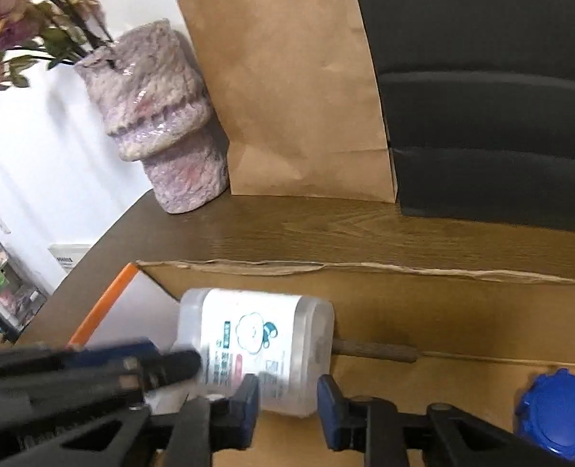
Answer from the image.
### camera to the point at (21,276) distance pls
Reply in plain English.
Estimated at 144.7 cm.

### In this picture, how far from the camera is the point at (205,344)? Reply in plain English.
Roughly 18.8 cm from the viewpoint.

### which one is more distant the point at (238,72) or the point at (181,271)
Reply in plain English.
The point at (238,72), by depth.

